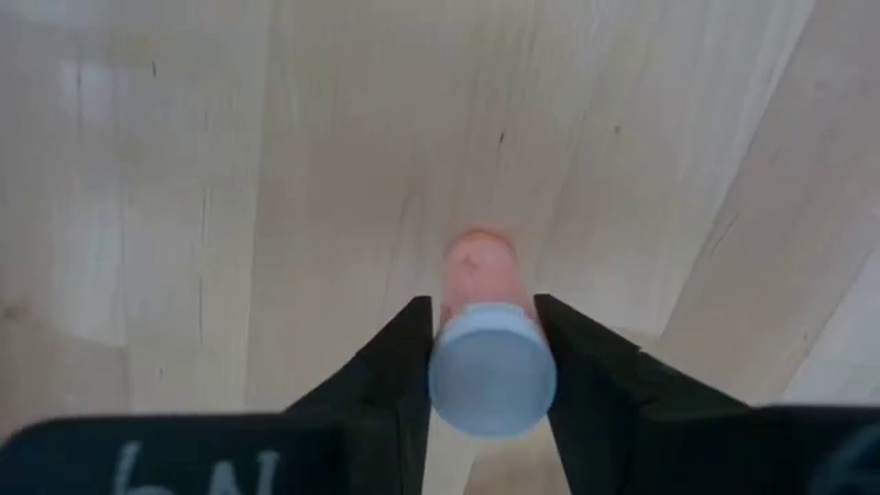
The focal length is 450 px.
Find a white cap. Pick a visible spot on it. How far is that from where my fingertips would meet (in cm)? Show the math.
Where the fingertips would meet: at (482, 322), depth ≈ 10.9 cm
White cap: at (492, 366), depth ≈ 8.6 cm
Forward = object depth − fingertip depth = 8.6 − 10.9 = -2.3 cm
Right of the fingertips ≈ 0.0 cm
Down from the fingertips ≈ 0.5 cm
Straight-line distance = √(forward² + right² + down²) = √((-2.3)² + 0.0² + 0.5²) = 2.4 cm
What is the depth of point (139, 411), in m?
0.182
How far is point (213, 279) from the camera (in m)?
0.157
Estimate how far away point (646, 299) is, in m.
0.145
